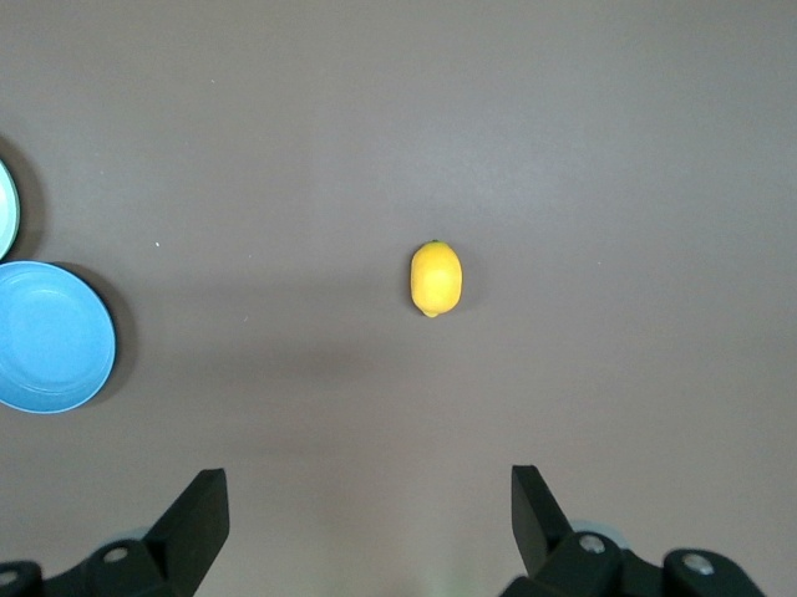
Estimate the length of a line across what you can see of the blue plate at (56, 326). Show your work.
Real size ≈ 18.7 cm
Edges: (57, 268), (57, 412)
Apparent size = 412 − 268 = 144 px
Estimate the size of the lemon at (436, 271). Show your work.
Real size ≈ 8.7 cm
Edges: (436, 240), (436, 315)
Apparent size = 315 − 240 = 75 px
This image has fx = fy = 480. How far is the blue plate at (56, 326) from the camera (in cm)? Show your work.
Depth = focal length × real size ÷ apparent size = 480 × 18.7 ÷ 144 = 62.3 cm
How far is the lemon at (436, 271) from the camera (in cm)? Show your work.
Depth = focal length × real size ÷ apparent size = 480 × 8.7 ÷ 75 = 55.7 cm
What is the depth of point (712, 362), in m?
0.625
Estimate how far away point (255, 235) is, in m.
0.601
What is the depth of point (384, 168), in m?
0.585
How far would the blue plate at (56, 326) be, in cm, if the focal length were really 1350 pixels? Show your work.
Depth = focal length × real size ÷ apparent size = 1350 × 18.7 ÷ 144 = 175.3 cm
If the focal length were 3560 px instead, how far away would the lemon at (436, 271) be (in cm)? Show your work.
Depth = focal length × real size ÷ apparent size = 3560 × 8.7 ÷ 75 = 413.0 cm
